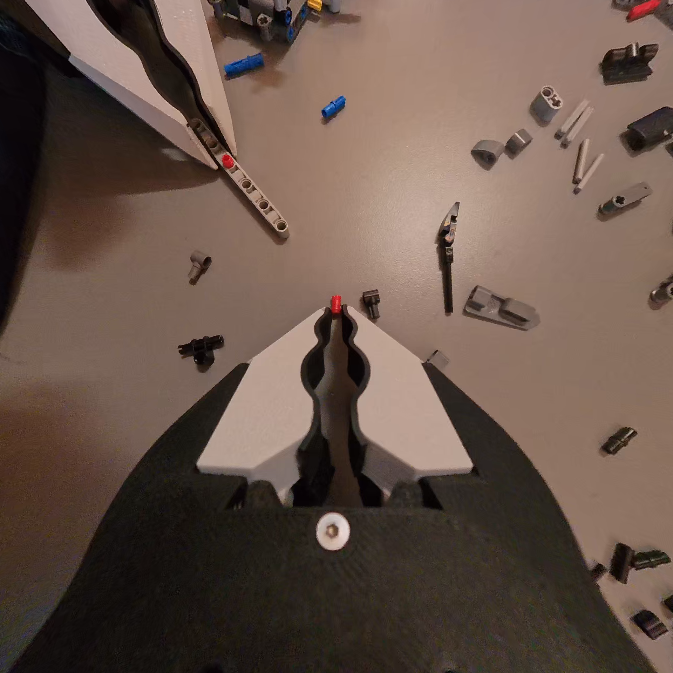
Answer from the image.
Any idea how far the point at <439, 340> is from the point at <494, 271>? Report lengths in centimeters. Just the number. 4.9
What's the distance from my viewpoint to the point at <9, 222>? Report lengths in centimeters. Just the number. 16.4
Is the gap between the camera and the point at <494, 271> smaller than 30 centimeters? Yes
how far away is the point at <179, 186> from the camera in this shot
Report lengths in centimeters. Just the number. 16.8
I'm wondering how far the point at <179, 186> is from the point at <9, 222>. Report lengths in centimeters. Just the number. 9.9
